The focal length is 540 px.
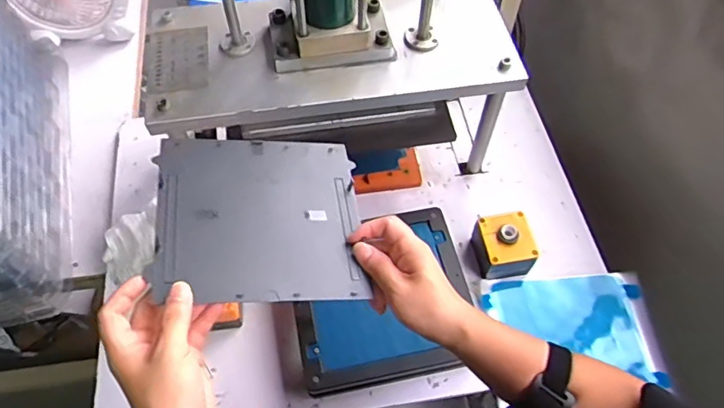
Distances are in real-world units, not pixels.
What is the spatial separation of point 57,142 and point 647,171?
3.289ft

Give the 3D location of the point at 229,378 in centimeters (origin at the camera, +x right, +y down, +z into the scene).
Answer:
(-17.6, 23.3, 71.0)

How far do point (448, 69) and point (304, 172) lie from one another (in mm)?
290

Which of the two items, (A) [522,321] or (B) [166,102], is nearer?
(B) [166,102]

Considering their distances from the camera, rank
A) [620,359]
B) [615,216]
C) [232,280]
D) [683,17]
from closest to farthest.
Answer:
1. [232,280]
2. [620,359]
3. [683,17]
4. [615,216]

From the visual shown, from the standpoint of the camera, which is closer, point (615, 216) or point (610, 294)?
point (610, 294)

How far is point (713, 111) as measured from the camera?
848 mm

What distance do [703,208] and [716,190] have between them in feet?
0.13

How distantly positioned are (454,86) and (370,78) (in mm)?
112

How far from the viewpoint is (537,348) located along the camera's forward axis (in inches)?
18.53

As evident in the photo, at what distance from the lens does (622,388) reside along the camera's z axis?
450 mm

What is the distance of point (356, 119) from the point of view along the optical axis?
29.78 inches

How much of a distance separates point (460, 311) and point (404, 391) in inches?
11.51

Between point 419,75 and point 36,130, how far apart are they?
618 mm

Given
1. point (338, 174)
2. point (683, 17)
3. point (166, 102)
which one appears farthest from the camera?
point (683, 17)

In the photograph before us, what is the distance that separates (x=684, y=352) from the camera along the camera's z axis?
90.7 centimetres

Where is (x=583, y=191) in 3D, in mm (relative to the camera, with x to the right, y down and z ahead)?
(434, -24, 1056)

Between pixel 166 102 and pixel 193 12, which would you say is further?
pixel 193 12

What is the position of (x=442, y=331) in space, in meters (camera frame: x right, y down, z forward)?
(0.070, 0.111, 0.467)

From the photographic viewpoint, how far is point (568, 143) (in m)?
1.06

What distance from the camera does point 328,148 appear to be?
574 mm

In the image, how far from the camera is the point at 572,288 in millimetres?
800

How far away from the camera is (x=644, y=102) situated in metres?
0.95
